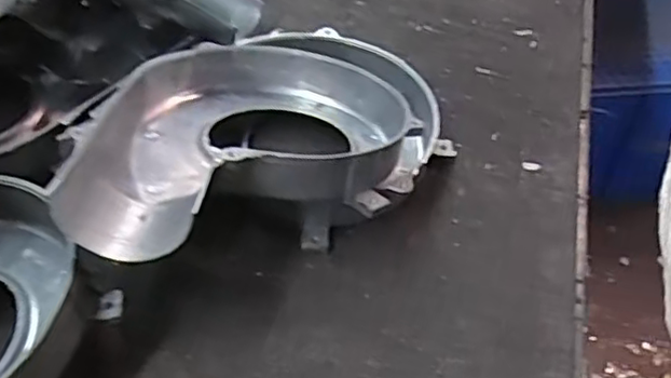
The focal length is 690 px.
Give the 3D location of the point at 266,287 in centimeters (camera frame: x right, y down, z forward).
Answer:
(-3.5, 5.1, 35.4)

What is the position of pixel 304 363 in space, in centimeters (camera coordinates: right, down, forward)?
(-1.4, 8.2, 32.5)

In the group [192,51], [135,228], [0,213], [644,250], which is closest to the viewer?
[135,228]

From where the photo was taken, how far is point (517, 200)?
0.407 meters

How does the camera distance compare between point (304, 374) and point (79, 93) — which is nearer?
point (304, 374)

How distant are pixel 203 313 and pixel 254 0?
0.812ft

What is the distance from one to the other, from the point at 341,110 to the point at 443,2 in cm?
17.9

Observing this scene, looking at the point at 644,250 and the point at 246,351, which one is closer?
the point at 246,351

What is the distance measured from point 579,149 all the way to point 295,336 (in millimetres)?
227

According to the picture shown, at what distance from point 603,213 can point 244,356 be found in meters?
1.147

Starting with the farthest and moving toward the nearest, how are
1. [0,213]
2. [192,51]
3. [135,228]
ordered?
[192,51], [0,213], [135,228]

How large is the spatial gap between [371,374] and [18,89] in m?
0.298

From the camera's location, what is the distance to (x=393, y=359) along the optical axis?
0.330m

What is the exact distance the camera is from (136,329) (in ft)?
1.088

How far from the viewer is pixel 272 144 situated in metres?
0.430

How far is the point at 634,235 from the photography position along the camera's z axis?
133.2 centimetres

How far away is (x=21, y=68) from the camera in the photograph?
458mm

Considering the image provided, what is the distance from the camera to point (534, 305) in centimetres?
35.3

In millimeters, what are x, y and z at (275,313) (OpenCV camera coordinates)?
(-30, 62, 344)

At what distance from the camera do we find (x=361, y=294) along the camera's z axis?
0.355 metres

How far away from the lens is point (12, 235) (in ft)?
1.128

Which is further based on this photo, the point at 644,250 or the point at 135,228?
the point at 644,250

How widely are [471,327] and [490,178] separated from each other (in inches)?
4.39
